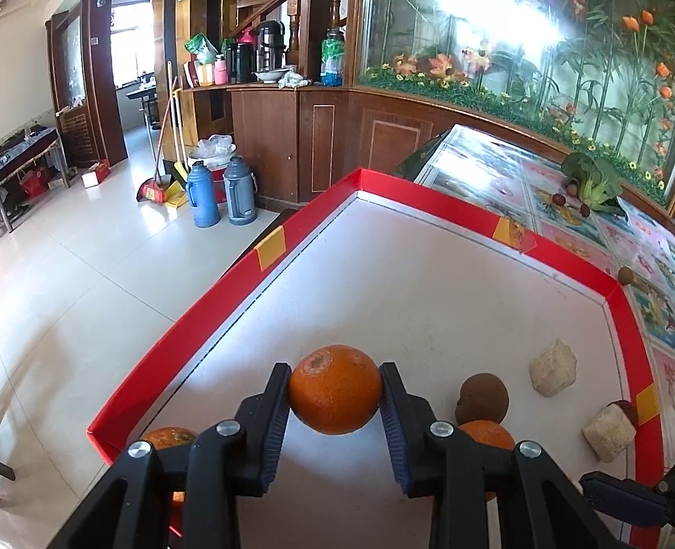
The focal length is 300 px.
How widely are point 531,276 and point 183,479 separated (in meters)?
0.249

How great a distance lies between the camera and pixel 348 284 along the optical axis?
177 millimetres

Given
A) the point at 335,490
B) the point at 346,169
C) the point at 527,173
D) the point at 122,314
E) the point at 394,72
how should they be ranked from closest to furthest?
the point at 335,490, the point at 527,173, the point at 122,314, the point at 394,72, the point at 346,169

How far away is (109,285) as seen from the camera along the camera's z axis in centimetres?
115.6

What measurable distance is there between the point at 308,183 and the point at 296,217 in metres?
1.413

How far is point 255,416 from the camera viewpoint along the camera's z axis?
0.081 meters

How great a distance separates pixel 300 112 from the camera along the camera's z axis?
126.3 cm

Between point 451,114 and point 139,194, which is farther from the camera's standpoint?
point 139,194

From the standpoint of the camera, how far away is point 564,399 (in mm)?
124

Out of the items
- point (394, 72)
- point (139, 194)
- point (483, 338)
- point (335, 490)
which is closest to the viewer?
point (335, 490)

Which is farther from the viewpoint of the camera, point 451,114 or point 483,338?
point 451,114

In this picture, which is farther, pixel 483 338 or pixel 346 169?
pixel 346 169

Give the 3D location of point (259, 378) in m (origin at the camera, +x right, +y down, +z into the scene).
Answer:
(-0.035, 0.047, 0.128)

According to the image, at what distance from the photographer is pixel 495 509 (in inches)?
3.19

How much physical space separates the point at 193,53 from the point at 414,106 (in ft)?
4.139

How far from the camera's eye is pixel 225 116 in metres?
1.731

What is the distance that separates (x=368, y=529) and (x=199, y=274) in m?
1.340

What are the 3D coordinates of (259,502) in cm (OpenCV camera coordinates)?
(-2.9, 8.4, 8.7)

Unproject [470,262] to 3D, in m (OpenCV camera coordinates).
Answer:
(0.096, -0.010, 0.206)

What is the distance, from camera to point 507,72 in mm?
950

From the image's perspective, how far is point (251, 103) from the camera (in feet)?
4.199

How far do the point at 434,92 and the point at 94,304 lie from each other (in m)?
1.809

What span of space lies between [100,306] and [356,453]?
144.1 cm
